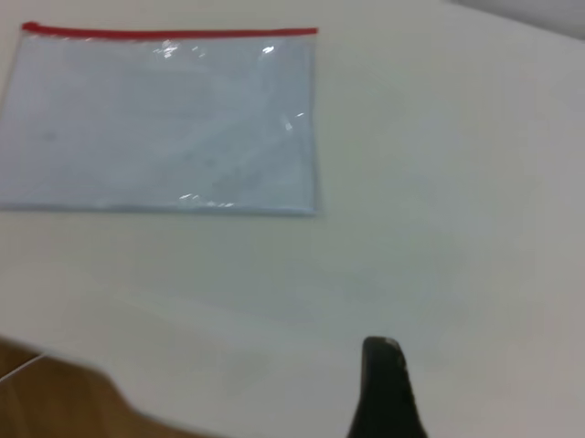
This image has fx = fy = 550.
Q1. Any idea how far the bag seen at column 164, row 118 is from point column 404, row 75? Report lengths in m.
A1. ~0.277 metres

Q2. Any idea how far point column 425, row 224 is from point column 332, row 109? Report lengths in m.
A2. ~0.162 metres

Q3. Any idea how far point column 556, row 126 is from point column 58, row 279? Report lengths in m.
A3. ~0.543 metres

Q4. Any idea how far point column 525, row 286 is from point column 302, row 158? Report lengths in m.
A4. ~0.247 metres

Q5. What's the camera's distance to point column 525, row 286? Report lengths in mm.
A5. ~525 millimetres

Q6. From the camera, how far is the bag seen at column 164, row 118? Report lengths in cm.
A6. ~57.3 centimetres

